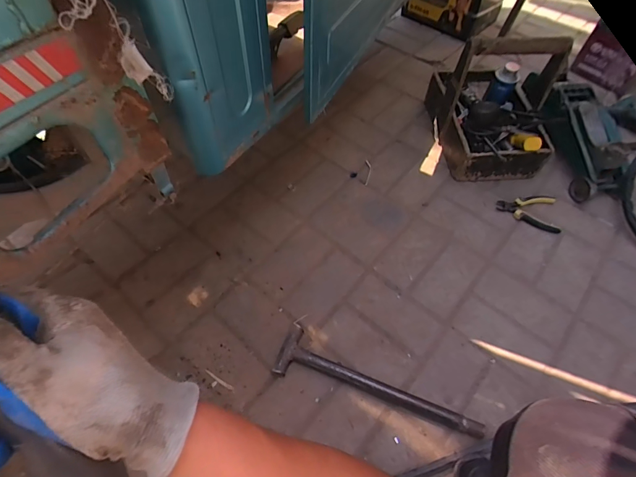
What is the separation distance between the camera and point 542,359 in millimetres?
689

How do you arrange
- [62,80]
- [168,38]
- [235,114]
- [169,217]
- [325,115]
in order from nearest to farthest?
[62,80], [168,38], [235,114], [169,217], [325,115]

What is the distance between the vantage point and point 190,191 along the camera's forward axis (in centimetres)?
88.5

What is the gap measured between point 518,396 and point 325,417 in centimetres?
35.5

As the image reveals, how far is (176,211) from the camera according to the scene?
859 mm

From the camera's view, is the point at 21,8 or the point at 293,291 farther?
the point at 293,291

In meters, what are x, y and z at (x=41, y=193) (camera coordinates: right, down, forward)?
(-0.419, -0.068, 0.536)

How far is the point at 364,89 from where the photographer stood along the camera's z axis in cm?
112.3

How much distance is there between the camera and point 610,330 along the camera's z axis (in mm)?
701

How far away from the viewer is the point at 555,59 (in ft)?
2.646

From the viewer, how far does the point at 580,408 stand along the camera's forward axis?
0.276 meters

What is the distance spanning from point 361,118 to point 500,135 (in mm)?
384

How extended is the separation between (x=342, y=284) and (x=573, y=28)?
1289 mm

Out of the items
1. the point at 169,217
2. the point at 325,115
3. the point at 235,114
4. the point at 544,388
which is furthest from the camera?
the point at 325,115

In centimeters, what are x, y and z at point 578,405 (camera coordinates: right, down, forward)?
(20.5, 13.1, 27.8)

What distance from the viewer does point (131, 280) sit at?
0.765 m

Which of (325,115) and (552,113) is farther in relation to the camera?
(325,115)

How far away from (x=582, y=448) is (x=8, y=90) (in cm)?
52.4

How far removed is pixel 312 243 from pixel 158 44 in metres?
0.489

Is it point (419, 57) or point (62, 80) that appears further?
point (419, 57)

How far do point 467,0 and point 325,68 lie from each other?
85.6cm

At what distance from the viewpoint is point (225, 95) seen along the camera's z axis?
1.791ft

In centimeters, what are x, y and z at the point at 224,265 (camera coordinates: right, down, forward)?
(-21.0, 6.1, 79.1)
